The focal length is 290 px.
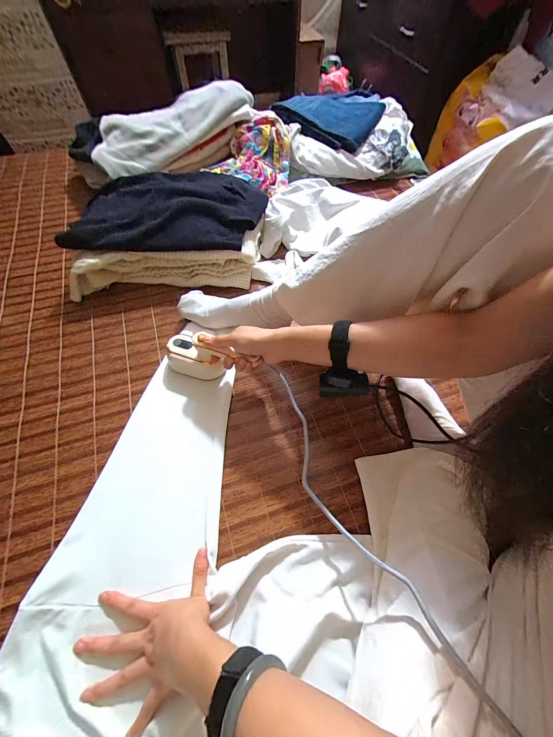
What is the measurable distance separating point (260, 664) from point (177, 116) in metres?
1.163

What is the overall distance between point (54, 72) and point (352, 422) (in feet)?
5.123

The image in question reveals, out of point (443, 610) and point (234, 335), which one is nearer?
point (443, 610)

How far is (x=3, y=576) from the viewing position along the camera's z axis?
15.50 inches

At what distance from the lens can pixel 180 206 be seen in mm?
636

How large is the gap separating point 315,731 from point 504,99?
1.452 meters

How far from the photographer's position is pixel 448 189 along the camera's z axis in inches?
11.06

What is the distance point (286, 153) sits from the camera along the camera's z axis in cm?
82.7

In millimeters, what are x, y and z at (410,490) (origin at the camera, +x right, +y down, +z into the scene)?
(196, 178, 419)

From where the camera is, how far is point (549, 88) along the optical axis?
84.6 cm

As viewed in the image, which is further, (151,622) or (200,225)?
(200,225)

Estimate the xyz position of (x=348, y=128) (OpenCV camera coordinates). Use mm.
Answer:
(204, -678, 810)

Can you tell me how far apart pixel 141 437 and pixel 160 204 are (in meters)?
0.501

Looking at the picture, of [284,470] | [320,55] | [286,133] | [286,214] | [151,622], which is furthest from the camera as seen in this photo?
[320,55]

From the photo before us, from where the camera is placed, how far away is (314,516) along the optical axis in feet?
1.452

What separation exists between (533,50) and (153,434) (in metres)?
1.544

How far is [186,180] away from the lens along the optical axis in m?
0.665

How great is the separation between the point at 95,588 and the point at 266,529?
0.786 ft

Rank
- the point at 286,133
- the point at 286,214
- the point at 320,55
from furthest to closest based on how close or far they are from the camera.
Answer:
the point at 320,55 → the point at 286,133 → the point at 286,214

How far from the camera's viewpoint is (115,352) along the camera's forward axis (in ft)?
1.901

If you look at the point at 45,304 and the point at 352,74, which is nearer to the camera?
the point at 45,304

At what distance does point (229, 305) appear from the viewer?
1.846 ft

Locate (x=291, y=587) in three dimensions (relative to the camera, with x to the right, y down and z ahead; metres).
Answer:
(0.020, 0.301, 0.394)
